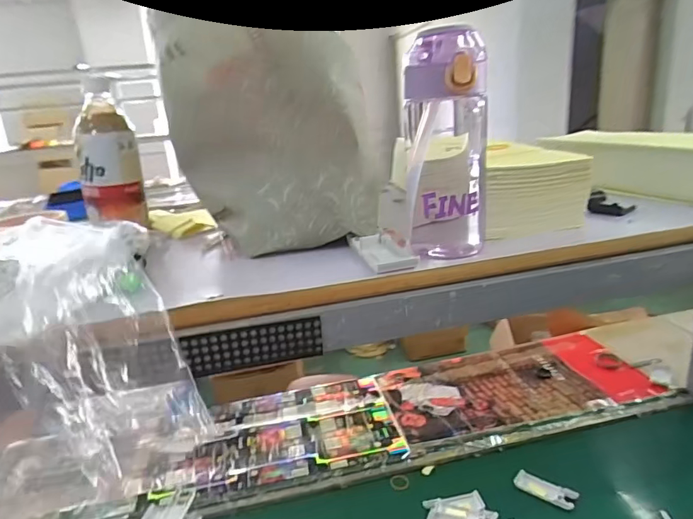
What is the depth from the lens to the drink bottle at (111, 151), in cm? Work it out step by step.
Edge pixels: (94, 77), (118, 220)
Actual span across the line of sight ≈ 17.4 cm
Span in pixels = √((118 - 94)² + (220 - 77)²) = 145 px
Focal length ≈ 490 px
Depth = focal length × actual span / span in pixels = 490 × 17.4 / 145 = 58.8 cm
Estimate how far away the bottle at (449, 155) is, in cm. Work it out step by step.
Edge pixels: (443, 25), (443, 259)
Actual span across the line of sight ≈ 20.2 cm
Span in pixels = 259 - 25 = 234 px
Depth = focal length × actual span / span in pixels = 490 × 20.2 / 234 = 42.3 cm
